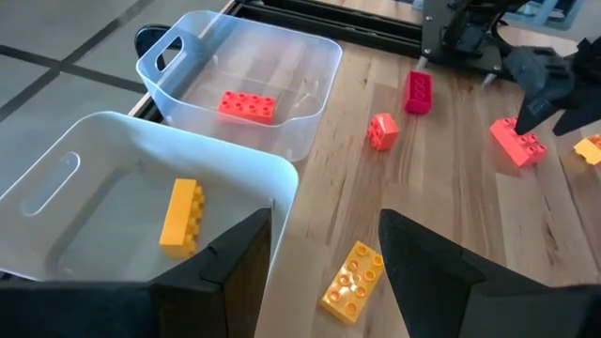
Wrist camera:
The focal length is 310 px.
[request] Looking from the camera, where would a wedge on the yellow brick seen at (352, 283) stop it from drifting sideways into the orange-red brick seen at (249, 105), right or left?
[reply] Left.
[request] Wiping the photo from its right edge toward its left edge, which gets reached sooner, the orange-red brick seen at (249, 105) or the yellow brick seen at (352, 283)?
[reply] The yellow brick.
